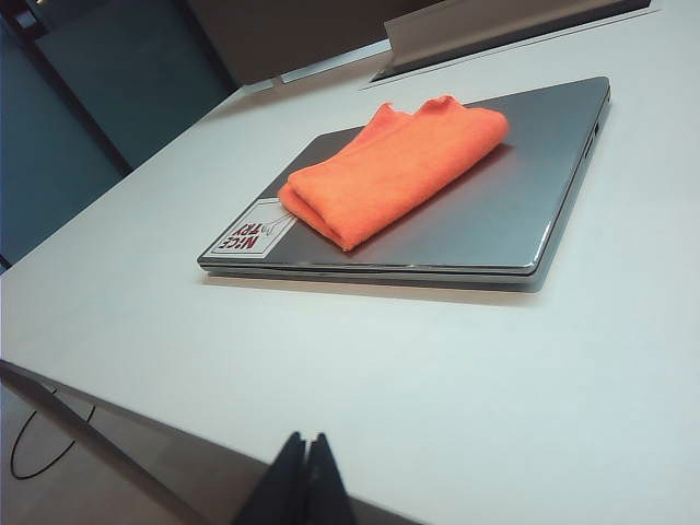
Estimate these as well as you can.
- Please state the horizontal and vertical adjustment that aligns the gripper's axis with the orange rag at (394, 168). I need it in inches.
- Right: 1.3 inches, down: 2.4 inches.
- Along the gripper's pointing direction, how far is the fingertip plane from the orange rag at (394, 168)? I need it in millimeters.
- About 313 millimeters.
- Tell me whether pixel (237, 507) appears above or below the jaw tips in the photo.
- Below.
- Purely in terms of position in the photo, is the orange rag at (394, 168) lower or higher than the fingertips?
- Higher.
